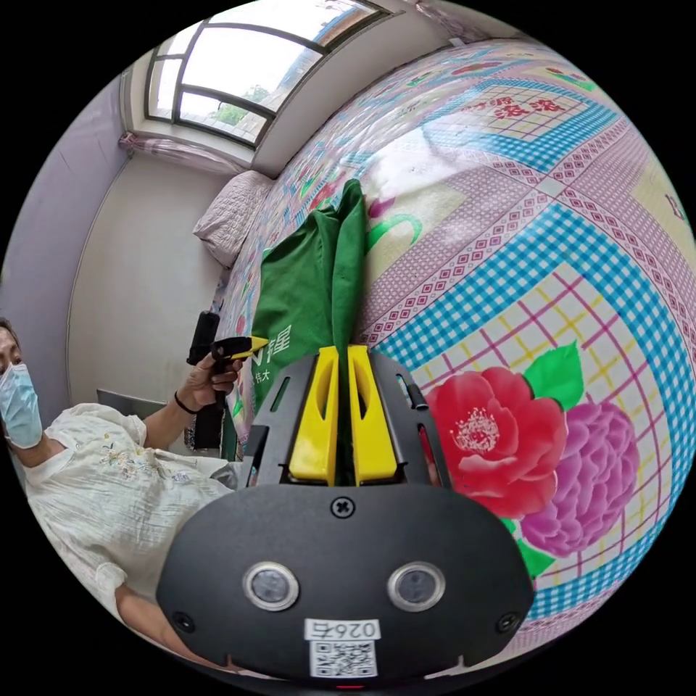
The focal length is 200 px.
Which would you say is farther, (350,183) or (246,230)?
(246,230)

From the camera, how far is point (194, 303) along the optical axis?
2476 mm

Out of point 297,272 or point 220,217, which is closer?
point 297,272

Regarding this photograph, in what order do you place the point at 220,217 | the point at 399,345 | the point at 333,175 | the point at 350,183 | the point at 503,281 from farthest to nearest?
the point at 220,217
the point at 333,175
the point at 350,183
the point at 399,345
the point at 503,281

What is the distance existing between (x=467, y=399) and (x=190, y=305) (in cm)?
340.4

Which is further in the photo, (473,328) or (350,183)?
(350,183)

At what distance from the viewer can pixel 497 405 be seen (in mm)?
122

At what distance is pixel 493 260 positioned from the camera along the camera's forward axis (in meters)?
0.14

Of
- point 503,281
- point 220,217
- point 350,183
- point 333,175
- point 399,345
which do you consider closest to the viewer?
point 503,281

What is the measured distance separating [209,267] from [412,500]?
143.60 inches

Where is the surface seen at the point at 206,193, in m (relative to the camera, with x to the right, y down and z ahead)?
(-2.361, -2.646, 2.270)

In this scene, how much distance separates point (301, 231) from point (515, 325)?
0.47m

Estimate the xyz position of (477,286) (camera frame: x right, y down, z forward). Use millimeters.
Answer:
(111, -57, 150)

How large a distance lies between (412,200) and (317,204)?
16.46 inches

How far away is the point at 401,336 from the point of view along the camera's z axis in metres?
0.21

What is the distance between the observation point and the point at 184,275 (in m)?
2.35

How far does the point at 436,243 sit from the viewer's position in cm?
18.9

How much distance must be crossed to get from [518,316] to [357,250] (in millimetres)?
209

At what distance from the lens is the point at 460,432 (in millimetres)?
139

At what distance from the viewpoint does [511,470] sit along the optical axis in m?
0.10

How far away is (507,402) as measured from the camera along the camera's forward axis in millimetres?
116

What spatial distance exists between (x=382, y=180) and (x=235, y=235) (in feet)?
9.94

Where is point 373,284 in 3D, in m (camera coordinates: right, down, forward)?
(0.031, -0.088, 0.251)
